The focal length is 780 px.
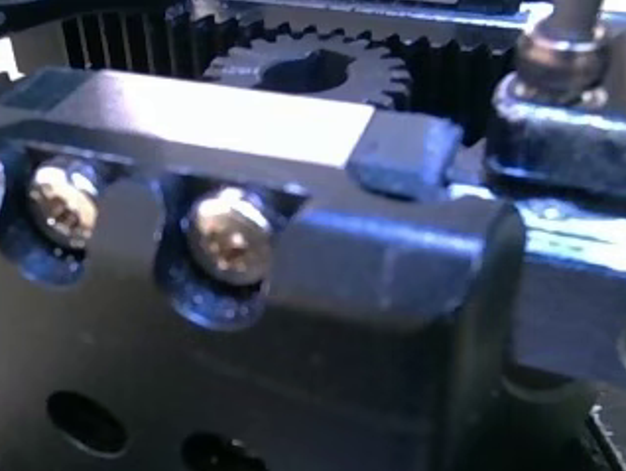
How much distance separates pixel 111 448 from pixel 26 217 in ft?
0.06

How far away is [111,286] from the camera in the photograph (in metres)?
0.05

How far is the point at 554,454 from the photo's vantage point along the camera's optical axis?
0.223 feet

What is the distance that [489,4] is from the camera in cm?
7.0

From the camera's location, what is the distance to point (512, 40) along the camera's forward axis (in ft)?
0.22

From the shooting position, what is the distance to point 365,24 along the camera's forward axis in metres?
0.07

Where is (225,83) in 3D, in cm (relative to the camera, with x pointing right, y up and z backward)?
(-0.7, 1.2, -6.2)

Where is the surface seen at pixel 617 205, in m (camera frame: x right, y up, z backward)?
(0.019, 0.002, -0.051)

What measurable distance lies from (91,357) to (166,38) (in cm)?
3.6

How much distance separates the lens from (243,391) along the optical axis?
4.7 centimetres

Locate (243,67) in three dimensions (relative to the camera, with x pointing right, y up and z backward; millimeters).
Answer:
(-6, 13, -64)

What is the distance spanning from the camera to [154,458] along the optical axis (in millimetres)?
51

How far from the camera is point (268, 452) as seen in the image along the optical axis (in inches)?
1.92

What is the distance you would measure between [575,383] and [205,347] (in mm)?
29

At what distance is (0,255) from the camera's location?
1.83 inches
